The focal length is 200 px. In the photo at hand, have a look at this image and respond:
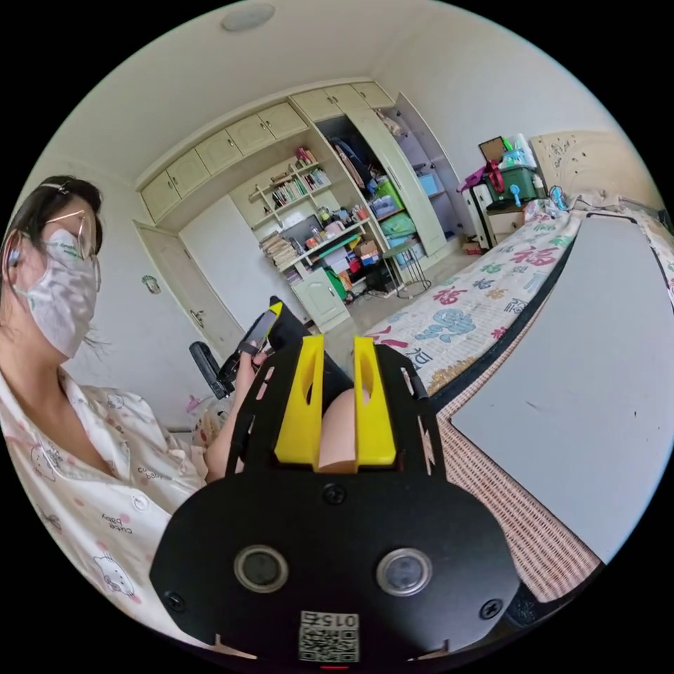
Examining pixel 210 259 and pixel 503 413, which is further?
pixel 210 259

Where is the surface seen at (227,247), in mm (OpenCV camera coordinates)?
(-1696, -1471, 2541)

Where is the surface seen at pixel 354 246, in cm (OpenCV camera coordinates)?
(22.6, -137.9, 261.4)

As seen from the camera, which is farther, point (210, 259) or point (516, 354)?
point (210, 259)

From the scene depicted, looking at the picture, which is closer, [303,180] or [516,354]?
[516,354]

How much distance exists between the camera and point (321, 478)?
4.9 centimetres

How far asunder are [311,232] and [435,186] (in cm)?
202.3

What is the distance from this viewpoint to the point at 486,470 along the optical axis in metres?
0.20

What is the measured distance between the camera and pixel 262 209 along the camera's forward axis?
2.45 metres

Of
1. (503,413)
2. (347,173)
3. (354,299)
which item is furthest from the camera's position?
(354,299)

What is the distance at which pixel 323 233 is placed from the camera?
93.62 inches

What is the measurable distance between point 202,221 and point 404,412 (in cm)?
362.7

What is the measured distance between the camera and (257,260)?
2721mm

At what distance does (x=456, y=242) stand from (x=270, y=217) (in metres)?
2.84

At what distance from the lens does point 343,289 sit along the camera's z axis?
2.70 m

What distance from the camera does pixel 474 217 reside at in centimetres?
173.3

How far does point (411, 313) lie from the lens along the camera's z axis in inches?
28.46

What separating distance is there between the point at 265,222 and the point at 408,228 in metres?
2.06

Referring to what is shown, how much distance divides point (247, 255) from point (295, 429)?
10.633ft

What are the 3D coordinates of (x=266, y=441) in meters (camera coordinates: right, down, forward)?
(-0.026, 0.035, 0.063)

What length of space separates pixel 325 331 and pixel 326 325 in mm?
80

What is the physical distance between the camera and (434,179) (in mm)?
2156

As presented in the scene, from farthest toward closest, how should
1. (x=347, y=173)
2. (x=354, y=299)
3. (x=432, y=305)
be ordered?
(x=354, y=299) > (x=347, y=173) > (x=432, y=305)
